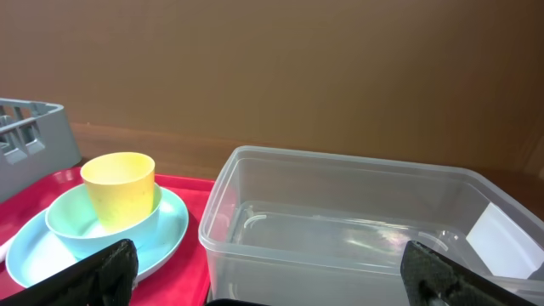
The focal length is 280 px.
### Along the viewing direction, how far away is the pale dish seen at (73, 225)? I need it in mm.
That's 317 mm.

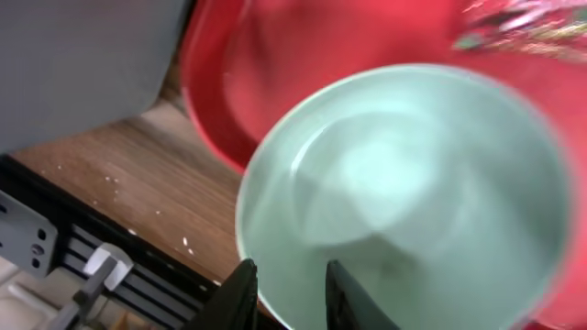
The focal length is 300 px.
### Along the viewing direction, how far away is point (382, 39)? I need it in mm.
That's 132 mm.

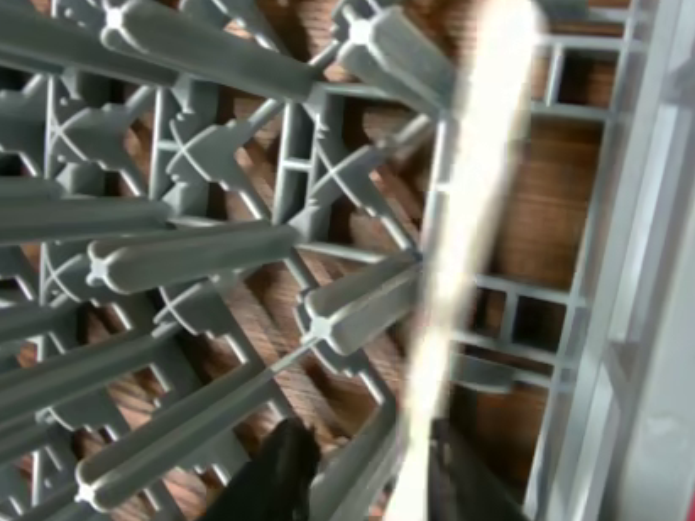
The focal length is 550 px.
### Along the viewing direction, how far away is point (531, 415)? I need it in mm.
That's 177 mm.

